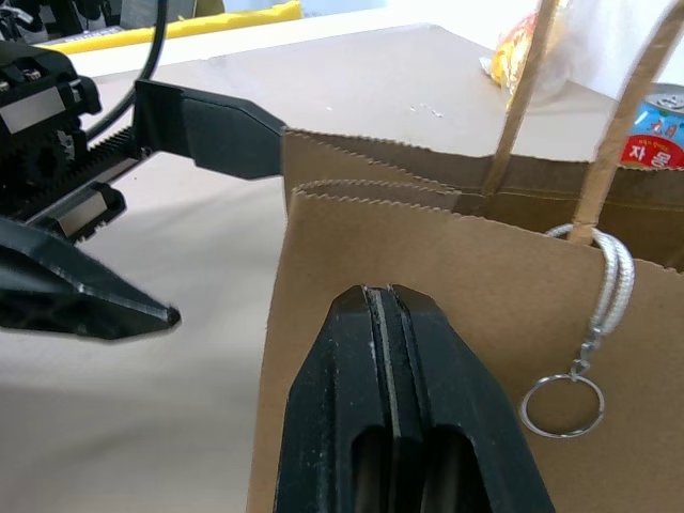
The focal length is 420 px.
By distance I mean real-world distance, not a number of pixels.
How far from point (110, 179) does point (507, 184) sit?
0.13 m

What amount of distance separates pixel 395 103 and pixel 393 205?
15.99 inches

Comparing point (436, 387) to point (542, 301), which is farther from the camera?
point (542, 301)

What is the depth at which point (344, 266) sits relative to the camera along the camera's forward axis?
0.331 feet

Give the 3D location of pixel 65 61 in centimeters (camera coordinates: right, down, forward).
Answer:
(-8.5, -6.1, 13.1)

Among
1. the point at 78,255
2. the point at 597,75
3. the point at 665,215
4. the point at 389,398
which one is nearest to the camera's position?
the point at 389,398

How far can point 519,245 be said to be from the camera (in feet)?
0.30

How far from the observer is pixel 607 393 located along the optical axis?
0.10m

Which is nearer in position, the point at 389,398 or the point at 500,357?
the point at 389,398

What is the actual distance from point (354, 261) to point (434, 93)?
0.44 metres

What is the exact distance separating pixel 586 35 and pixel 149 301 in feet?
1.89

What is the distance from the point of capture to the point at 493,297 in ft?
0.32

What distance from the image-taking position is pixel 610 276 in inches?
3.59

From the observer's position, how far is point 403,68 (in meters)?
0.54

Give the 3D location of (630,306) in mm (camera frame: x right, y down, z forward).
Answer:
(66, 11, 94)

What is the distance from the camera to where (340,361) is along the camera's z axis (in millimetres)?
65

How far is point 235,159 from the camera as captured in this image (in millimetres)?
150

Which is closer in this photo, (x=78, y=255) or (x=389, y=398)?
(x=389, y=398)

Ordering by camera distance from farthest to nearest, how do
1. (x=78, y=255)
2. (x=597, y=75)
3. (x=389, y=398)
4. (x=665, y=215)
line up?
(x=597, y=75) → (x=665, y=215) → (x=78, y=255) → (x=389, y=398)

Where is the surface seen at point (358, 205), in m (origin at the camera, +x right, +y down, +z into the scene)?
(0.005, -0.012, 0.099)

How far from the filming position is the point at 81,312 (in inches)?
3.37

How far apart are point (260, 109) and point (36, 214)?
0.252 ft
